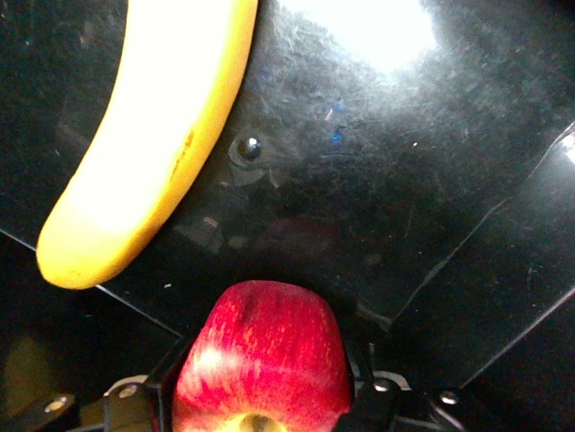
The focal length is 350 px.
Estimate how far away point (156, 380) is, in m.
0.116
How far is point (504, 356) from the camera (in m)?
0.165
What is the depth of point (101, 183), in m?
0.124
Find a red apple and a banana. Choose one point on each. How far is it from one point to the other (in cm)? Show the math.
Red apple: pixel (260, 360), depth ≈ 10.8 cm
Banana: pixel (153, 135), depth ≈ 11.4 cm
Offset across the image ≈ 8.0 cm
Depth offset = 11.4 - 10.8 = 0.6 cm
Distance = sqrt(offset across the image^2 + depth offset^2) = sqrt(8.0^2 + 0.6^2) = 8.0 cm
